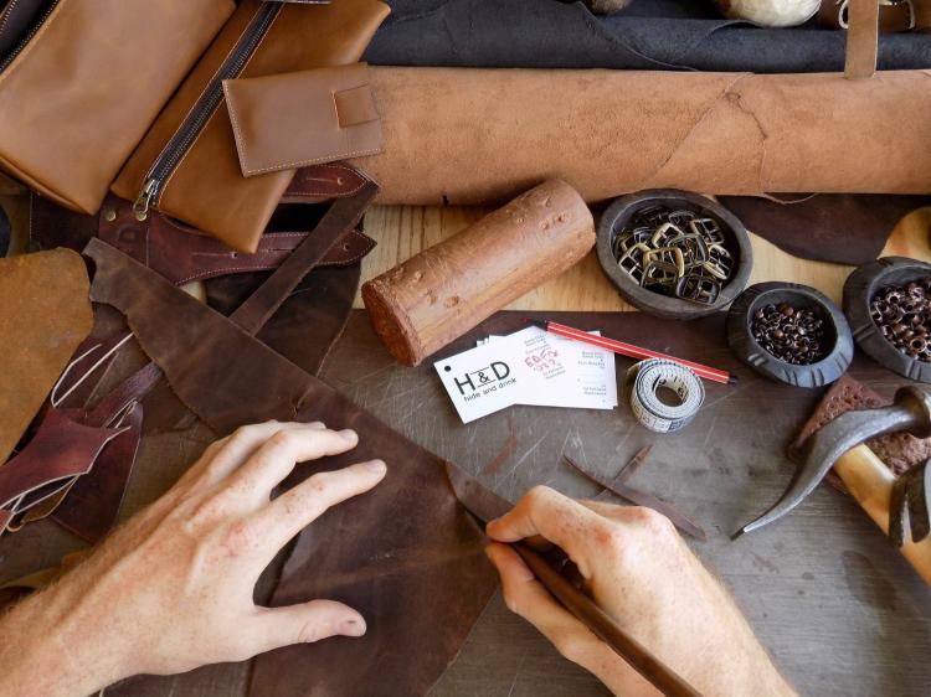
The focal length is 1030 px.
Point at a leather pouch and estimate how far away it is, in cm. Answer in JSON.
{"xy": [303, 118], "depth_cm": 77.9}
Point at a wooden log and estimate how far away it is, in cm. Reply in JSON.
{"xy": [479, 272], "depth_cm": 76.6}
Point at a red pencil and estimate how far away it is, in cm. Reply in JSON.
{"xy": [631, 350], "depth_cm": 79.7}
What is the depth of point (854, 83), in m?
0.82
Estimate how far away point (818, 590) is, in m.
0.72
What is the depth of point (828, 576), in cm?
72.7
